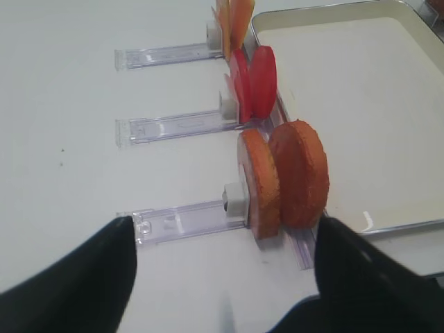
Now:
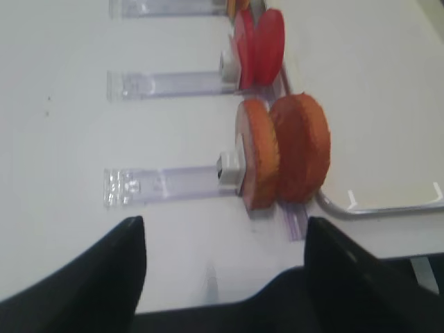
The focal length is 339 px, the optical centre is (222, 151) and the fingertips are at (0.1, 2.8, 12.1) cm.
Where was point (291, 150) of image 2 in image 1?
[291, 175]
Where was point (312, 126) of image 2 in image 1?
[308, 149]
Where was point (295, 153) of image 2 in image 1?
[296, 178]
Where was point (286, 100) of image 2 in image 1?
[282, 128]
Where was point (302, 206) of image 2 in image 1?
[310, 231]
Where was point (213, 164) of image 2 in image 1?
[219, 198]
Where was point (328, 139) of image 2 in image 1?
[324, 160]
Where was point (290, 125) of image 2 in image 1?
[288, 151]
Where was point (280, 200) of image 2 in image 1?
[288, 227]
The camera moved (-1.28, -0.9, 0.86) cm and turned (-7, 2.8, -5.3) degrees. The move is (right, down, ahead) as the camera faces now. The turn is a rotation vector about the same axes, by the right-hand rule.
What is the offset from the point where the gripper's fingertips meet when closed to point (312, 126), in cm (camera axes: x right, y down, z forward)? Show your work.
In image 1: (308, 149)
Lens distortion: small
With the camera's turn undone = (308, 149) rotated by (7, -2.8, 5.3) degrees = (293, 115)
Shift in x = 293 - 312 = -19 px
Pixels from centre = 293 - 222 = 71 px
Depth = (focal length × move right - pixels from centre × move ahead) / shift = (339 × (-1.28) - 71 × 0.86) / (-19) = (-433.92 - 61.06) / (-19) = -494.98 / (-19) = 26.1 cm
Right of the camera = (x - centre x) × depth / focal length = (312 - 222) × 26.1 / 339 = 6.9 cm
Down from the camera = (y - centre y) × depth / focal length = (126 - 151) × 26.1 / 339 = -1.9 cm
From the fingertips = (right, down, depth) - fingertips = (6.9, -1.9, 26.1) - (0.1, 2.8, 12.1) = (6.8, -4.7, 14.0) cm
Would closing now pinch that exact spot? no
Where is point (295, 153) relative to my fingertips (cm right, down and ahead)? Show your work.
In image 1: (296, 178)
Lens distortion: small
With the camera's turn undone = (296, 178) rotated by (7, -2.8, 5.3) degrees = (278, 142)
Shift in x = 278 - 295 = -17 px
Pixels from centre = 278 - 222 = 56 px
Depth = (focal length × move right - pixels from centre × move ahead) / shift = (339 × (-1.28) - 56 × 0.86) / (-17) = (-433.92 - 48.16) / (-17) = -482.08 / (-17) = 28.4 cm
Right of the camera = (x - centre x) × depth / focal length = (295 - 222) × 28.4 / 339 = 6.1 cm
Down from the camera = (y - centre y) × depth / focal length = (153 - 151) × 28.4 / 339 = 0.2 cm
From the fingertips = (right, down, depth) - fingertips = (6.1, 0.2, 28.4) - (0.1, 2.8, 12.1) = (6.0, -2.6, 16.3) cm
Would closing now pinch that exact spot? no
